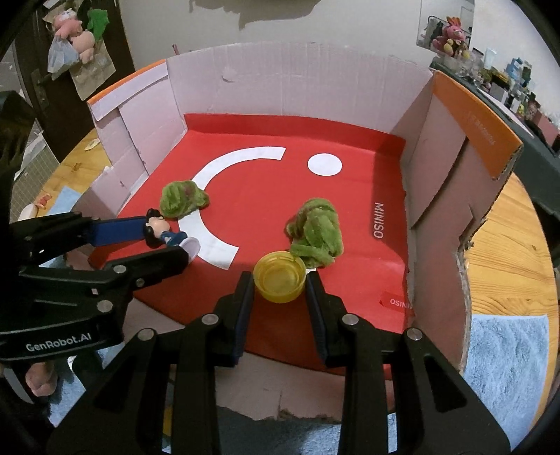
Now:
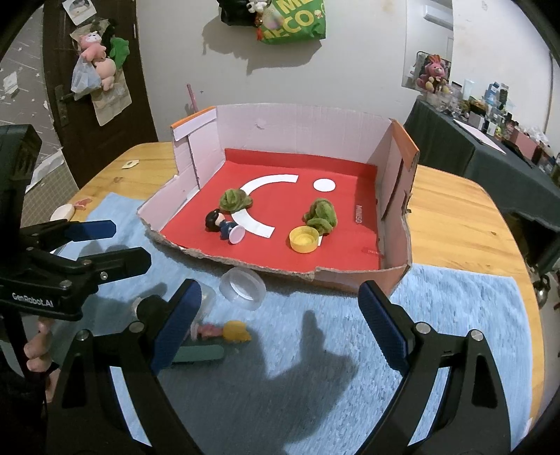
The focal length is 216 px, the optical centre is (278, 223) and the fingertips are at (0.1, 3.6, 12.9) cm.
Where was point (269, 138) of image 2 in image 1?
[244, 94]
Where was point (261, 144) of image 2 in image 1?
[233, 103]
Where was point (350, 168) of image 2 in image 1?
[365, 138]
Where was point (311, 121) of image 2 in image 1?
[305, 65]
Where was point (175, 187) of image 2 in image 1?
[110, 182]
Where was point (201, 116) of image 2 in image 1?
[139, 77]
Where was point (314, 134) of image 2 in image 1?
[310, 84]
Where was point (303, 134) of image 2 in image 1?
[294, 85]
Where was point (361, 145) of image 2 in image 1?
[384, 103]
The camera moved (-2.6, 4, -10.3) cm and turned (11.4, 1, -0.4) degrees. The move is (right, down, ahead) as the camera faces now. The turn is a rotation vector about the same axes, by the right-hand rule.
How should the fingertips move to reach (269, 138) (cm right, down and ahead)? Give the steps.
Same point in image 1: (244, 94)
Lens distortion: too large to triangulate
Depth ≈ 31.8 cm
Right of the camera ≈ -1.4 cm
Down from the camera ≈ -13.2 cm
Offset = (right, down, depth) − fingertips = (-1.4, -13.2, 31.8) − (0.1, 3.6, 12.9) = (-1.5, -16.8, 18.9) cm
Between the fingers? no
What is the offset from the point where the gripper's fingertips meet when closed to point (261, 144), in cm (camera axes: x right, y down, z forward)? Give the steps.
Same point in image 1: (233, 103)
Lens distortion: too large to triangulate
Depth ≈ 32.7 cm
Right of the camera ≈ -2.7 cm
Down from the camera ≈ -12.7 cm
Offset = (right, down, depth) − fingertips = (-2.7, -12.7, 32.7) − (0.1, 3.6, 12.9) = (-2.8, -16.3, 19.8) cm
Between the fingers? no
